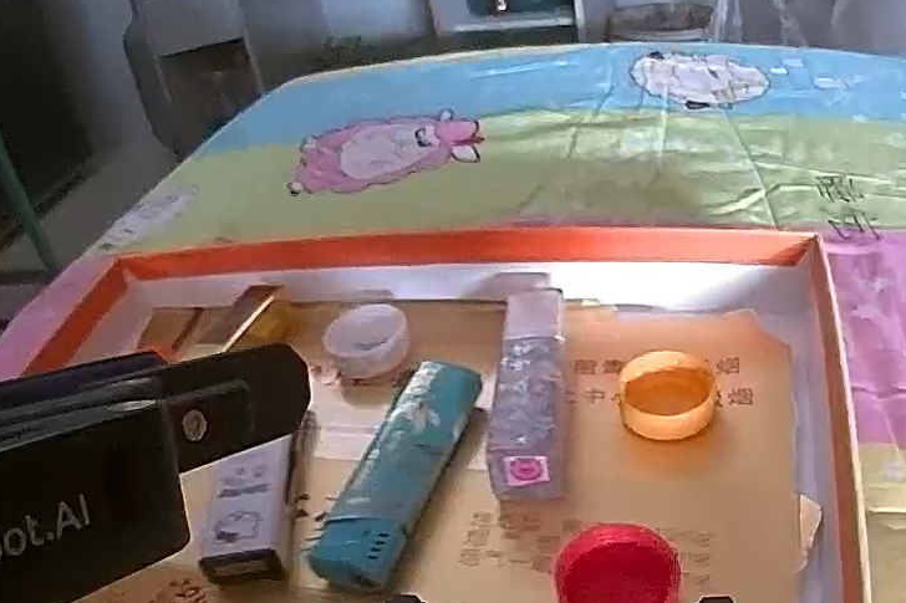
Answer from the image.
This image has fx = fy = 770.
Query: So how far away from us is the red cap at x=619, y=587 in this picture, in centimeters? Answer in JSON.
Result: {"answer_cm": 18.8}
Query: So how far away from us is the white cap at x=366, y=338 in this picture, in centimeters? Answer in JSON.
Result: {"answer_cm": 26.9}
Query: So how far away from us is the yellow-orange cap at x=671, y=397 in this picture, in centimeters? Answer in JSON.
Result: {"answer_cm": 23.2}
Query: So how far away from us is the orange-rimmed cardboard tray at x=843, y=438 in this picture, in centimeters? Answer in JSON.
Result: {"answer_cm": 18.8}
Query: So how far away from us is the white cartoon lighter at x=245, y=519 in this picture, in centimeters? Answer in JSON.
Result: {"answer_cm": 20.4}
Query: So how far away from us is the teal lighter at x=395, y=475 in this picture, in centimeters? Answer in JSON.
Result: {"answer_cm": 21.2}
